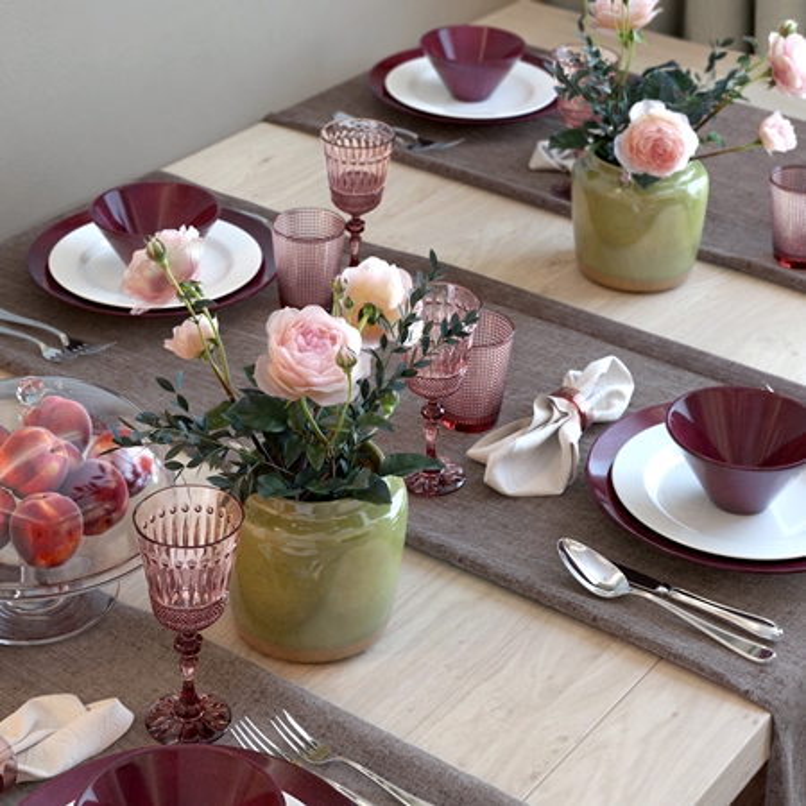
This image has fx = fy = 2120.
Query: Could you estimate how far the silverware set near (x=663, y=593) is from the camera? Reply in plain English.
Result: The distance from the camera to the silverware set near (x=663, y=593) is 5.3 ft.
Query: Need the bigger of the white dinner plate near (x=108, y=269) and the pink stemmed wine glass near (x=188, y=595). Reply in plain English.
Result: Physically, out of the pink stemmed wine glass near (x=188, y=595) and the white dinner plate near (x=108, y=269), the larger is the white dinner plate.
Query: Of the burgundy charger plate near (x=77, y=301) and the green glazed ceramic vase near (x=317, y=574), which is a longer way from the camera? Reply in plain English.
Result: For the burgundy charger plate near (x=77, y=301) versus the green glazed ceramic vase near (x=317, y=574), the deeper object is the burgundy charger plate.
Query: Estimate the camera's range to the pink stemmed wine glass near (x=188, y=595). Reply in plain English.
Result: The z-distance from the camera to the pink stemmed wine glass near (x=188, y=595) is 4.8 ft.
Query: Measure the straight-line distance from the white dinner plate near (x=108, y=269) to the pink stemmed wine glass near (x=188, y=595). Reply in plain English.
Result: The pink stemmed wine glass near (x=188, y=595) lies at a distance from the white dinner plate near (x=108, y=269) of about 2.3 ft.
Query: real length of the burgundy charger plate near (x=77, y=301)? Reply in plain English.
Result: In the real world, the longest dimension of the burgundy charger plate near (x=77, y=301) is about 0.8 ft.
